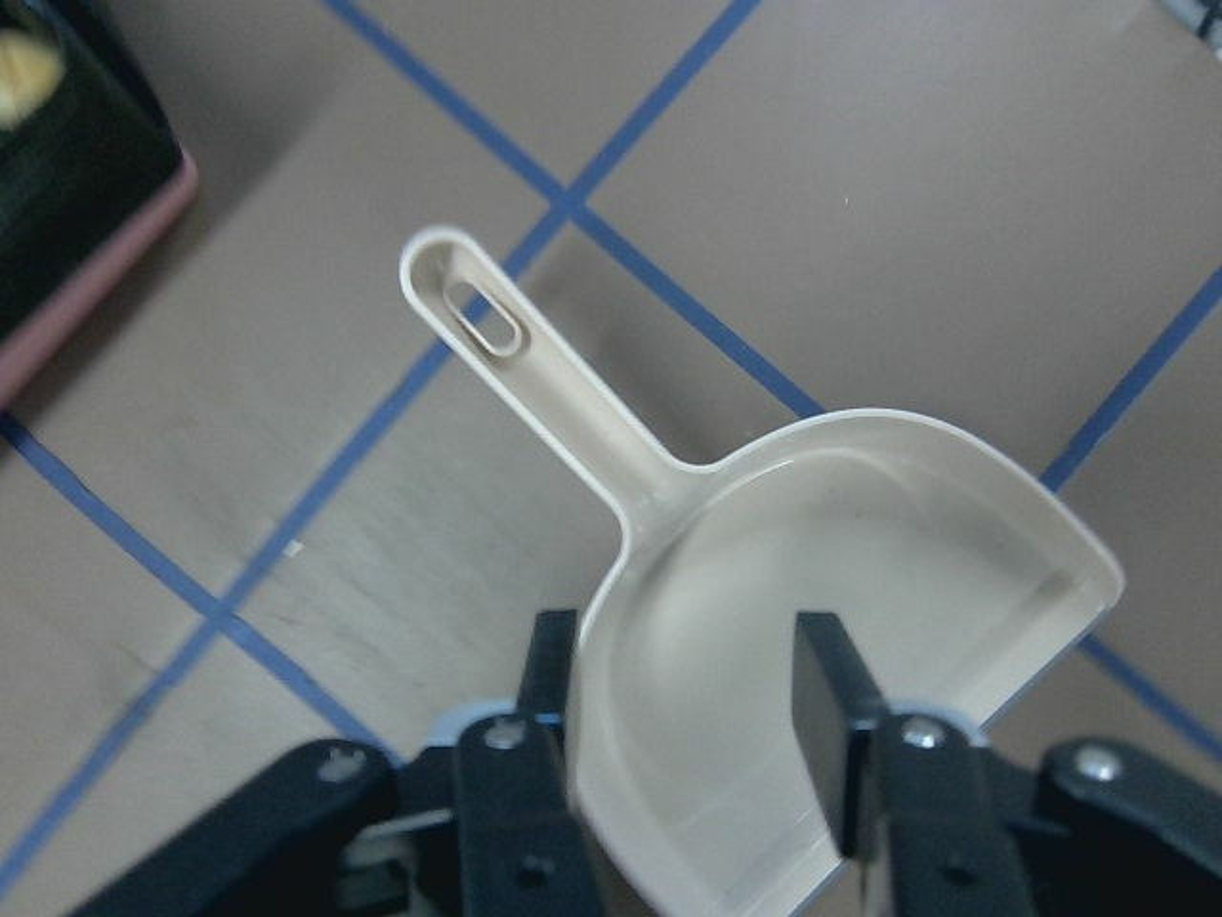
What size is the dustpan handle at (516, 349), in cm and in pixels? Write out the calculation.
Physical size: about 16.1 cm
Endpoints: (411, 239), (665, 506)
Size in the image = sqrt((665 - 411)^2 + (506 - 239)^2) = 369 px
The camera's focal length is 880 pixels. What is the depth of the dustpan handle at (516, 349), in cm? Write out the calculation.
Depth = focal length * physical size / size in the image = 880 * 16.1 / 369 = 38.4 cm
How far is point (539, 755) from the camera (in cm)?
10.3
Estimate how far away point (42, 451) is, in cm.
38.9
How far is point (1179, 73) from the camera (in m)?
0.396
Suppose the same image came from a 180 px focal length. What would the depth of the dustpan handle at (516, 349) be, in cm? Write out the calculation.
Depth = focal length * physical size / size in the image = 180 * 16.1 / 369 = 7.9 cm
